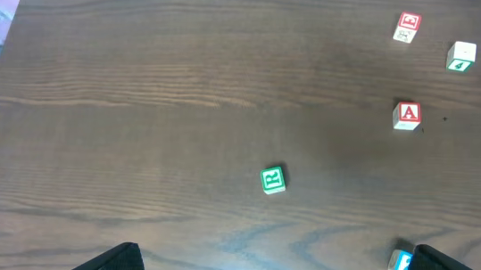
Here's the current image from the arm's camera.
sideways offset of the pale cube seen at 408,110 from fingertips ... 19.3 cm to the right
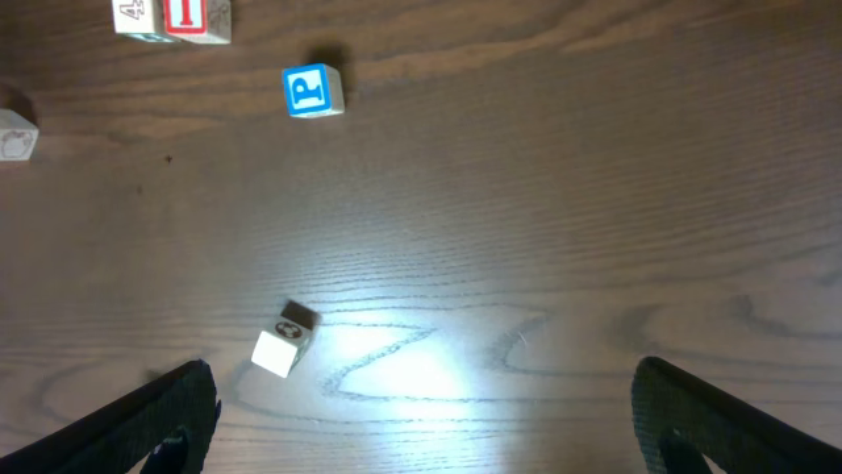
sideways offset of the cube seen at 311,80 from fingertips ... 7.0 cm to the left
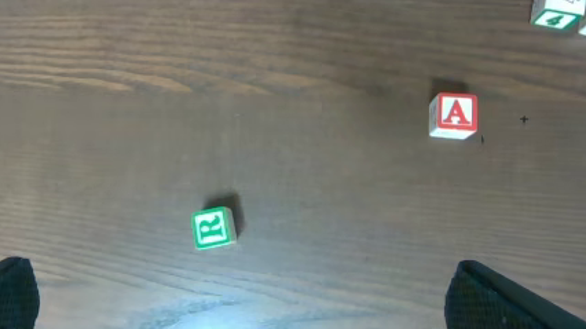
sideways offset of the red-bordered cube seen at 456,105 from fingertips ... 17.3 cm to the right
